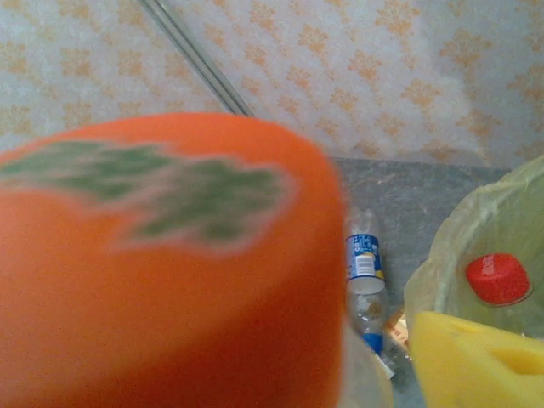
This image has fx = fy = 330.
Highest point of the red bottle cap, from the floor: 0.279 meters
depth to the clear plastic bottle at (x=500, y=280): 0.189 meters
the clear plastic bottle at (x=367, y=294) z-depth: 0.470 meters
